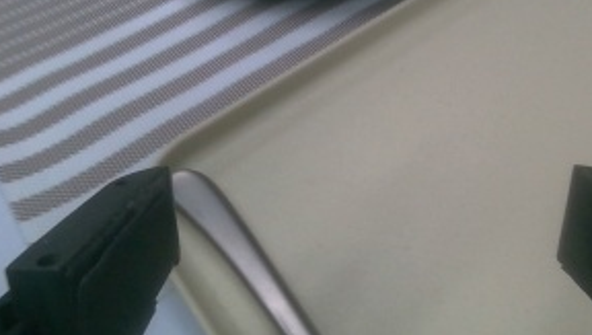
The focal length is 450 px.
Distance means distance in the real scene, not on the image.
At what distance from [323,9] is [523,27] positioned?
4.20 inches

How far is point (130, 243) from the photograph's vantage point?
0.076 metres

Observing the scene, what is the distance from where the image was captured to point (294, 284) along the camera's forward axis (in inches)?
6.55

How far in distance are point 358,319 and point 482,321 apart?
44 millimetres

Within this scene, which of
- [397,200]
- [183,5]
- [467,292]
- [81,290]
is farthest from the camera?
[183,5]

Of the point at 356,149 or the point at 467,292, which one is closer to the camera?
the point at 467,292

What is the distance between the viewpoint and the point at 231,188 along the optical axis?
7.39 inches

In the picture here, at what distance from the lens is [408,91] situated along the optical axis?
0.207 meters

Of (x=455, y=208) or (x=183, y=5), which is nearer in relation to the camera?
(x=455, y=208)

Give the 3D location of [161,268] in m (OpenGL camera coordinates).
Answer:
(-0.025, -0.019, -0.087)

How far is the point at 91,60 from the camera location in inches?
9.32

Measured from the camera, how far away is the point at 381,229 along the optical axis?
0.174m

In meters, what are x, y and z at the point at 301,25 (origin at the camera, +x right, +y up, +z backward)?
(0.003, 0.077, -0.240)

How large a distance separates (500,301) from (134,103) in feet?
0.596

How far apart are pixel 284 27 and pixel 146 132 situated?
0.299 feet

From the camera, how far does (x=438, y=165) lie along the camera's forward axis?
18.7 cm

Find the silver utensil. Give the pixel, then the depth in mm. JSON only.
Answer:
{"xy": [247, 272], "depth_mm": 169}

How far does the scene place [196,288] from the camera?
0.162 meters
